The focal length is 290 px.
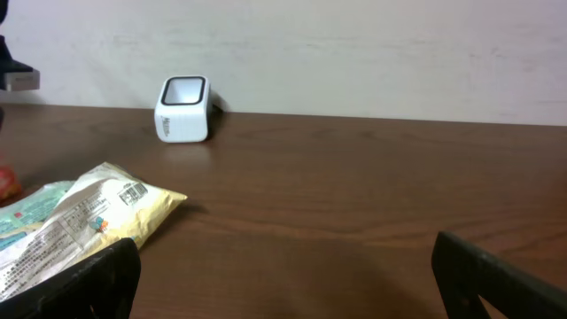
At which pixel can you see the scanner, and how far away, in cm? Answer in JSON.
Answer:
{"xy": [183, 109], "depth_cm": 47.4}

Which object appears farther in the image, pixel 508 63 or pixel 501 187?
pixel 508 63

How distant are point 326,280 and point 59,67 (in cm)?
70.0

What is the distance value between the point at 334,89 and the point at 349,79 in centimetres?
3.5

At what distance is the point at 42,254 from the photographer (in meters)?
0.263

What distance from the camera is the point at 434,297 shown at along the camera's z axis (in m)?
0.257

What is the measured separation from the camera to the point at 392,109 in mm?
571

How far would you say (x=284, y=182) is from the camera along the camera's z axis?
0.407 m

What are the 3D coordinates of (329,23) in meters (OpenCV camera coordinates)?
(0.085, -0.237, 0.504)

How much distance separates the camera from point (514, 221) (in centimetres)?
33.4

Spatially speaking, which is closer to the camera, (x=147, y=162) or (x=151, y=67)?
(x=147, y=162)

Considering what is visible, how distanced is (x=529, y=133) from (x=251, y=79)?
0.530 m

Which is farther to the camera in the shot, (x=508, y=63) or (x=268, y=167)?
(x=508, y=63)

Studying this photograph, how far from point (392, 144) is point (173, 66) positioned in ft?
1.481

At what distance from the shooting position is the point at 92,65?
60.3 centimetres

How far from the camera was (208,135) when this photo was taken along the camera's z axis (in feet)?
1.745

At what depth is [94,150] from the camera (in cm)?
49.3

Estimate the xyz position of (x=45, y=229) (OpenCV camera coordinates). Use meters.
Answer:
(-0.224, 0.067, 0.271)

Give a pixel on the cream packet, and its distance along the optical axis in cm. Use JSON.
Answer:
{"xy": [98, 213], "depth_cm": 29.3}
